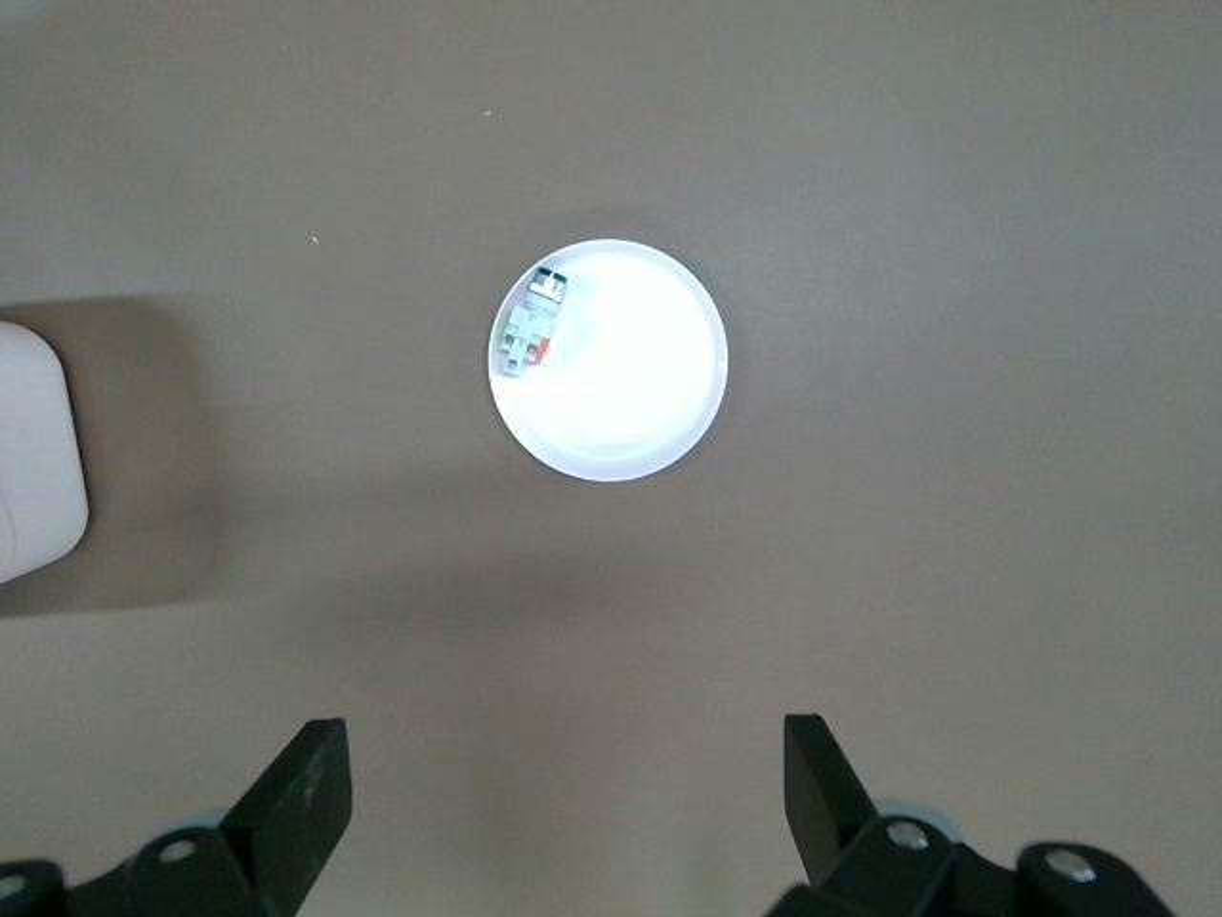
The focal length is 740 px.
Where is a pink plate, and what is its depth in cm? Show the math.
Location: (631, 411)
Opposite edges: (608, 239), (608, 482)
Size in pixels = 482 - 239 = 243 px
Real size ~ 18.8 cm
Depth = focal length * real size / size in pixels = 740 * 18.8 / 243 = 57.3 cm
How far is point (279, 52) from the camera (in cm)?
56.4
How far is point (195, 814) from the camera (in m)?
0.646
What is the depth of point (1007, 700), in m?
0.611
